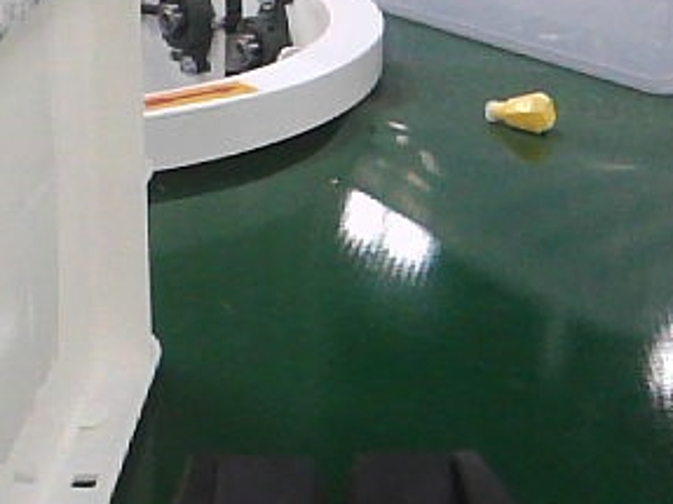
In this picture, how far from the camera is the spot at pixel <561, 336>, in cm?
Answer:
50.5cm
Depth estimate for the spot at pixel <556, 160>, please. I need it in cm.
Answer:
71.7cm
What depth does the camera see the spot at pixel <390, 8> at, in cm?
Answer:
105.7cm
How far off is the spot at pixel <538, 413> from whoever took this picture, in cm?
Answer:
44.3cm
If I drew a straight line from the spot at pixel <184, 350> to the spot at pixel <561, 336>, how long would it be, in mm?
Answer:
163mm
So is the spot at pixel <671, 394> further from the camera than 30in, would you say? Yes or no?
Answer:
no
